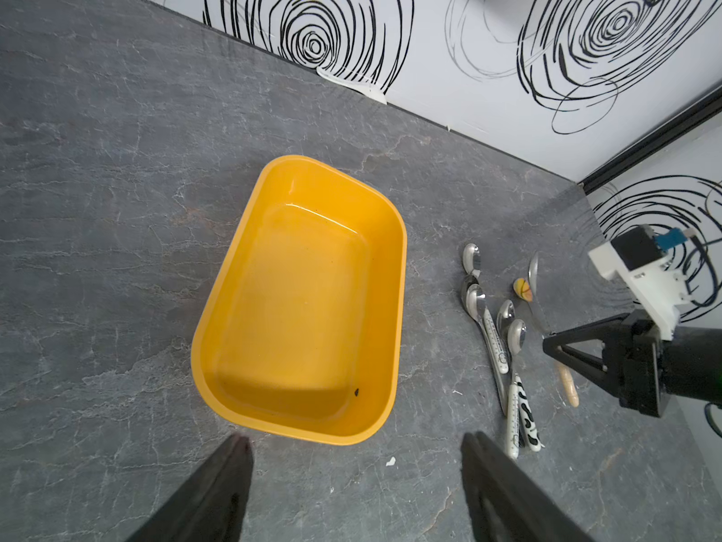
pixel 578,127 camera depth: 68.0cm
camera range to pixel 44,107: 28.9cm
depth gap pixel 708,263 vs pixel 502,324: 17.4cm
